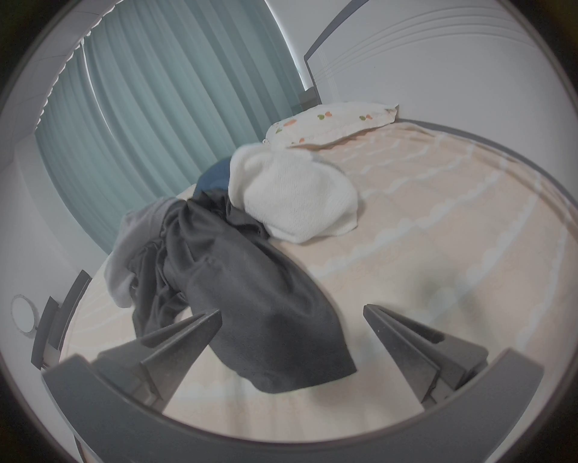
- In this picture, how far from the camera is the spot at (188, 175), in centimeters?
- ~124.7 centimeters
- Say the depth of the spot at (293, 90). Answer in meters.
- ~1.013 meters
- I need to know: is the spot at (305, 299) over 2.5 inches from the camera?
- yep
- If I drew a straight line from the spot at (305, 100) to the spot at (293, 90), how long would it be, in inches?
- ~10.7 inches
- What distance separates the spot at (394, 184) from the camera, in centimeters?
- ~19.0 centimeters
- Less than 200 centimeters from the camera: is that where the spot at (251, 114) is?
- yep
